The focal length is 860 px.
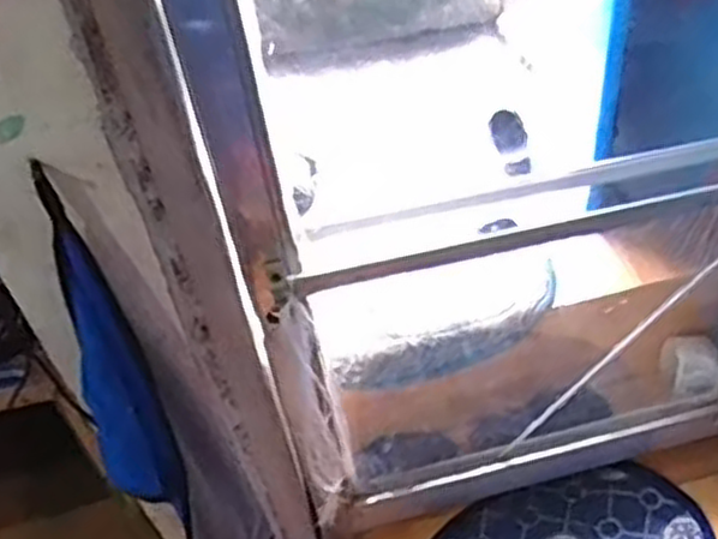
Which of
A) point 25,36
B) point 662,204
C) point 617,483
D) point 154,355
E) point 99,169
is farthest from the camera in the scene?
point 617,483

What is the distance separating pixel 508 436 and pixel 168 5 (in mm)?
879

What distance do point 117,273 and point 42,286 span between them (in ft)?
0.216

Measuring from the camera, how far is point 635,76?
141.8cm

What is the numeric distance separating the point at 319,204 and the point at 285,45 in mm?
453

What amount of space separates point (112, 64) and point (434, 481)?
2.871 feet

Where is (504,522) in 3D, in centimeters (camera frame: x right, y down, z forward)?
(25.0, 43.3, 145.7)

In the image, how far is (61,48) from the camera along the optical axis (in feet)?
2.277

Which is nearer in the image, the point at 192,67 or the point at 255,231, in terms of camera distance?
the point at 192,67

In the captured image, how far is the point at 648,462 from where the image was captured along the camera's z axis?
1493 mm

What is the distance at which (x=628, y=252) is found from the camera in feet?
4.957

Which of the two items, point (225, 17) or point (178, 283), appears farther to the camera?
point (178, 283)

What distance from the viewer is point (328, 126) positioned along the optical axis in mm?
2571

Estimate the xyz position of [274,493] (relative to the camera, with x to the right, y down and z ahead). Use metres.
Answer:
(-0.118, 0.326, 1.292)

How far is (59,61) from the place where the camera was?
0.701 metres

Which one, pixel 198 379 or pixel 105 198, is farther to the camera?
pixel 198 379

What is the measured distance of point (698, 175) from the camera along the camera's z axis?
1147 mm

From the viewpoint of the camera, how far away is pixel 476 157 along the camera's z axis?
2.205 meters

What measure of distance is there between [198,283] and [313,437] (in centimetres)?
24.7

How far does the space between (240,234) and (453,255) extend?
254mm

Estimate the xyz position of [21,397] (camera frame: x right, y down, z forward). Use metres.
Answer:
(-0.370, 0.144, 1.043)

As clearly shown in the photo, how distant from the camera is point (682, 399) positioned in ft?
4.746

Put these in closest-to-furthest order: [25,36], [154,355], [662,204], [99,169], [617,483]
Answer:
[25,36]
[99,169]
[154,355]
[662,204]
[617,483]
